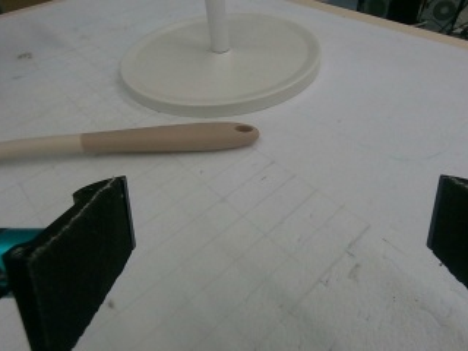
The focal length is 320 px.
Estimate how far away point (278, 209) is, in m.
0.20
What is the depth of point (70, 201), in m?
0.21
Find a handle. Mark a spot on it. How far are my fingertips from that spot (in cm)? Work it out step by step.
Where the fingertips would meet: pixel (270, 193), depth ≈ 11.2 cm
Handle: pixel (217, 135), depth ≈ 23.0 cm
Ahead = object depth - fingertip depth = 23.0 - 11.2 = 11.8 cm
Right of the fingertips ≈ -2.9 cm
Down from the fingertips ≈ -3.5 cm
Total distance = √(ahead² + right² + down²) = √(11.8² + (-2.9)² + (-3.5)²) = 12.6 cm
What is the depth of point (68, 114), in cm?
28.6
